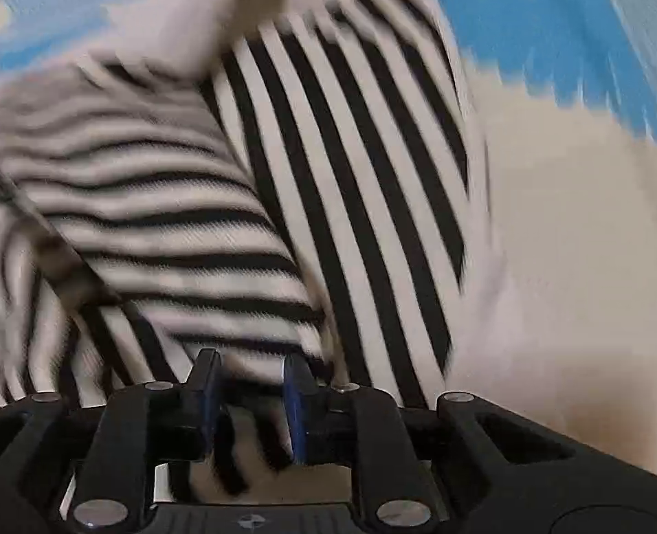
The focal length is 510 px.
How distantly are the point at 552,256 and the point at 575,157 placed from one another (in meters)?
0.050

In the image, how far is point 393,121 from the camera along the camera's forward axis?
22.7 cm

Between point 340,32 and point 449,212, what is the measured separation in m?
0.113

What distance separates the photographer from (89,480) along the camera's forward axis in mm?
61

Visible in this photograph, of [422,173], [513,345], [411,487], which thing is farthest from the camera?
[422,173]

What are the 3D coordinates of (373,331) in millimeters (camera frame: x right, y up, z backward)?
(18, -25, -197)

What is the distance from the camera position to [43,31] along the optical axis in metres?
0.295

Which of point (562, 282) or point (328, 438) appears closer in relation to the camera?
point (328, 438)

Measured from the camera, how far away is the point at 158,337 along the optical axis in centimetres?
20.2

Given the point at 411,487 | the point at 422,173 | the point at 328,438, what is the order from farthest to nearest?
the point at 422,173, the point at 328,438, the point at 411,487

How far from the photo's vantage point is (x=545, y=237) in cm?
20.2

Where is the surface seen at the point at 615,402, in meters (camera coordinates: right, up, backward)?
(0.117, -0.055, -0.178)

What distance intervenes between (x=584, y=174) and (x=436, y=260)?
8.2 centimetres

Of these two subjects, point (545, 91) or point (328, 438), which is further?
point (545, 91)

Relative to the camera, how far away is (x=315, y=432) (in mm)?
92

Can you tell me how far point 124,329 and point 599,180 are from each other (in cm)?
22.0

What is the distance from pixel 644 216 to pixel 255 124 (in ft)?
0.613

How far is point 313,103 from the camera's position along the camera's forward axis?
0.764ft

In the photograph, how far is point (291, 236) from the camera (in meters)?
0.212

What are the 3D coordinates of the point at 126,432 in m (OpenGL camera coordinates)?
(-0.032, -0.027, -0.075)

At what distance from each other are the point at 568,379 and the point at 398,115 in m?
0.137

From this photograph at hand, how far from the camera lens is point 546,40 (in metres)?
0.231
